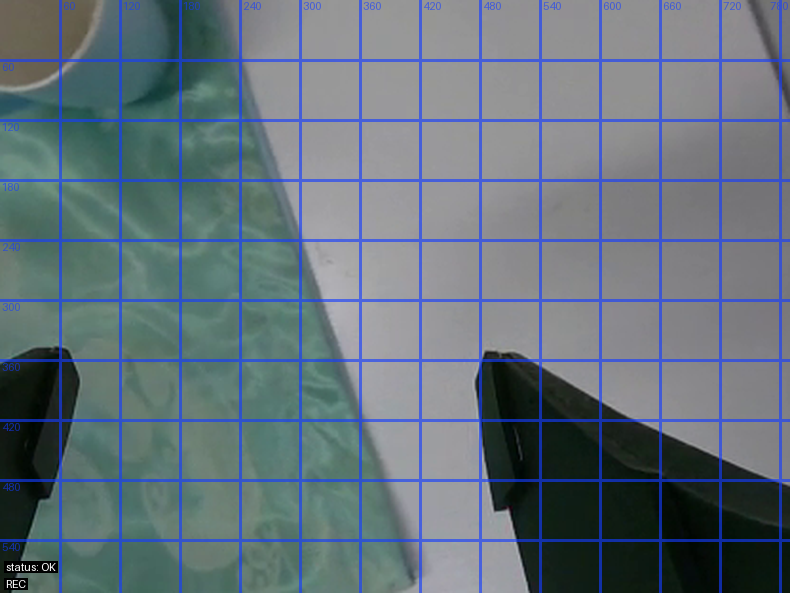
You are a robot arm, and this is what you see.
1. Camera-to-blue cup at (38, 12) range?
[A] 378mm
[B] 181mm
A
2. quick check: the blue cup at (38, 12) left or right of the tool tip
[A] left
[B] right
A
